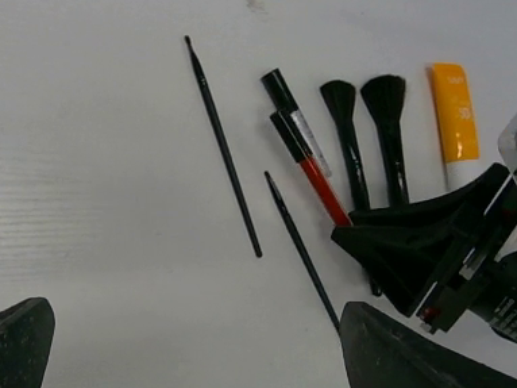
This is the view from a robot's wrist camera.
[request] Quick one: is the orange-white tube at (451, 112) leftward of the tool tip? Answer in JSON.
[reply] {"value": false}
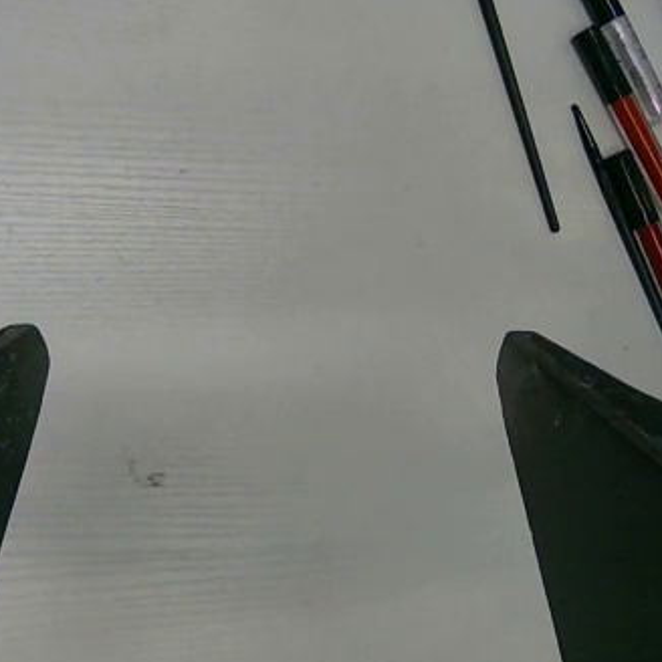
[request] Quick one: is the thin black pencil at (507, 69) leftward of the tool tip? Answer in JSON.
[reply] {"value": false}
